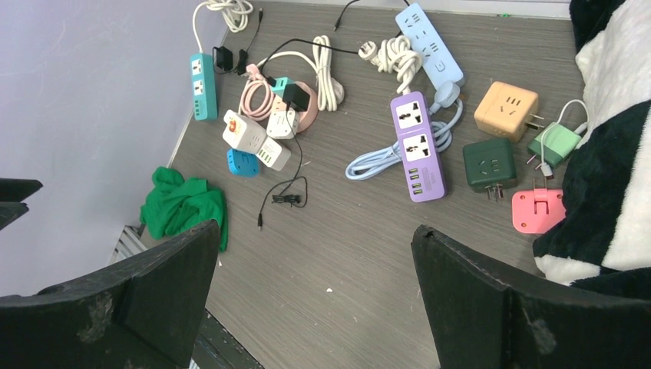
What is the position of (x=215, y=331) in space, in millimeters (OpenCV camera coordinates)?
(-222, 298, 690)

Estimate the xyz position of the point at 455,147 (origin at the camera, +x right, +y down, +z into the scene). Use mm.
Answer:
(204, -63, 504)

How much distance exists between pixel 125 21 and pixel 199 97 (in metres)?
0.239

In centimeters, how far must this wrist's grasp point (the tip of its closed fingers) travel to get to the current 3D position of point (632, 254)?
25.8

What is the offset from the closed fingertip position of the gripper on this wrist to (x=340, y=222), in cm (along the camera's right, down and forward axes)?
(3.6, 4.2, 43.7)

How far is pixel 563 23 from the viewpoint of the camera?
1.508ft

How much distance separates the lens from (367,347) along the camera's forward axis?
515mm

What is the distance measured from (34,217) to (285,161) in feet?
2.071

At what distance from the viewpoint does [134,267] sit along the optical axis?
0.298 ft

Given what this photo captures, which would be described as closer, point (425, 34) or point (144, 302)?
point (144, 302)

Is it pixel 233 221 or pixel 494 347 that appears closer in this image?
pixel 494 347

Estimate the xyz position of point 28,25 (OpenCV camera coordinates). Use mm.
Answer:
(-583, -324, 656)

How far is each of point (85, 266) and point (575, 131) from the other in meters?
1.137

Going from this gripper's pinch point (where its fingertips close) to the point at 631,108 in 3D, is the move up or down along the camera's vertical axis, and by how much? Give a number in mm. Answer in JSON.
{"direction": "up", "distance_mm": 89}

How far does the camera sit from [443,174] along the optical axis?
479 millimetres

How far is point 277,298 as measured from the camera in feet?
2.051

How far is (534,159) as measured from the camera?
1.457 feet

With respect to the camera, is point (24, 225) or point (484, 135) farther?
point (24, 225)

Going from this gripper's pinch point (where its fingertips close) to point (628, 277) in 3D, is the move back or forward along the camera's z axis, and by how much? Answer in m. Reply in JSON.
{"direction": "forward", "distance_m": 0.093}

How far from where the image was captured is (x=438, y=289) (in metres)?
0.116

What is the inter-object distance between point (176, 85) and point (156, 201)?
332mm

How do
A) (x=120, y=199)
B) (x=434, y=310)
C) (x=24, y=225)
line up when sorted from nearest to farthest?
(x=434, y=310), (x=24, y=225), (x=120, y=199)

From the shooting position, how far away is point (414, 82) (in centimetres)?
56.3

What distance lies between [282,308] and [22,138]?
0.672 metres

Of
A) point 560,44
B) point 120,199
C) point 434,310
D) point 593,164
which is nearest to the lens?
point 434,310

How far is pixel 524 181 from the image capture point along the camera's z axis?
17.50 inches

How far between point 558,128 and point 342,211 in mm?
335
